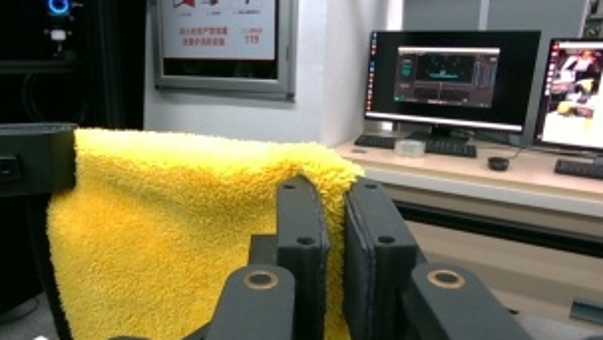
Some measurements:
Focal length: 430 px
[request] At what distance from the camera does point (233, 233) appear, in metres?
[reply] Roughly 0.130 metres.
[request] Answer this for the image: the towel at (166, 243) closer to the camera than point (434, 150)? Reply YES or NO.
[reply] YES.
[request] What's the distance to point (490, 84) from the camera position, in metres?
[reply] Roughly 1.623 metres.
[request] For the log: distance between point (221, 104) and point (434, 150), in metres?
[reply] Roughly 0.818 metres.
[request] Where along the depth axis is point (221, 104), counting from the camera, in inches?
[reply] Roughly 66.1 inches.
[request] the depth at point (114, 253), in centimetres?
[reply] Roughly 16.1 centimetres.
